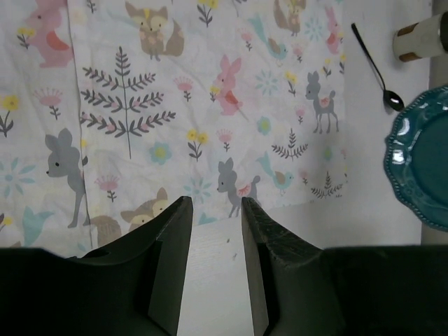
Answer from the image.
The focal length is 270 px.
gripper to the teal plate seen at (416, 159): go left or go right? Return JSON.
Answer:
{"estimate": "right"}
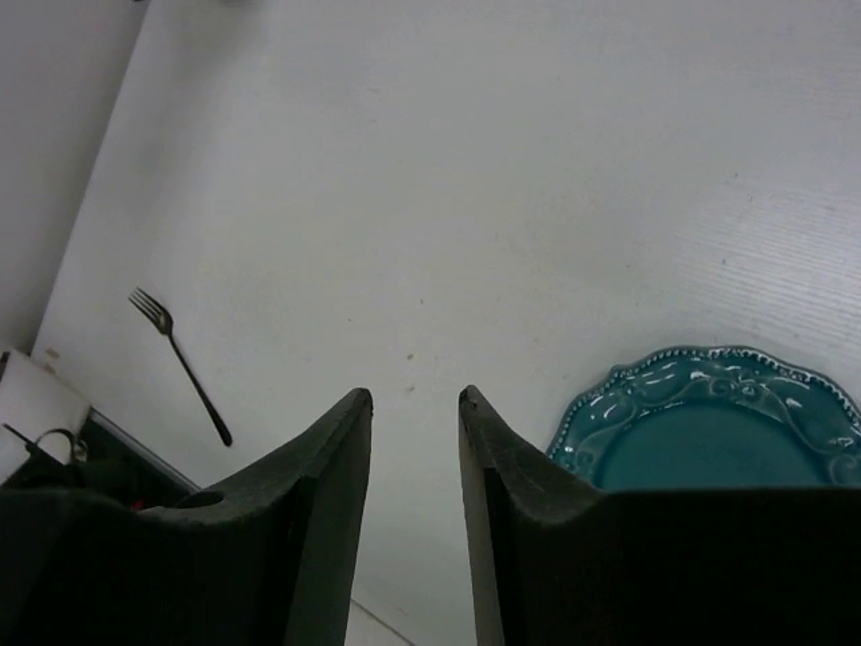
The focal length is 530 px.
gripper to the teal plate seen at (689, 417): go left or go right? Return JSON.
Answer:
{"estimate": "right"}
